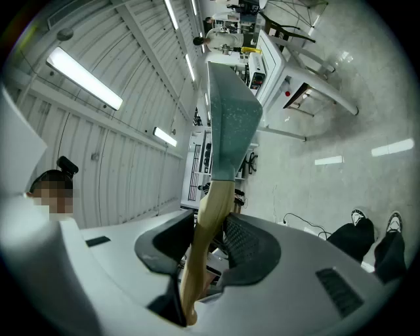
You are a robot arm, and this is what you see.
[request] From the viewpoint of this shot, is pixel (181,113) under 25 feet away?
[reply] yes
[request] Along the camera's depth axis, how much farther is pixel (143,198) than pixel (262,99) in feet? Digits only.
[reply] 6.0
[request] which one closer to camera, pixel (205,169) or pixel (150,114)?
[reply] pixel (150,114)
[request] Find the distance between pixel (160,208) and the camera. Measure in feet. Digits only.
[reply] 10.0
[request] Between pixel (143,198) and pixel (160,208), how far is it in feet? Digits only.
[reply] 3.0
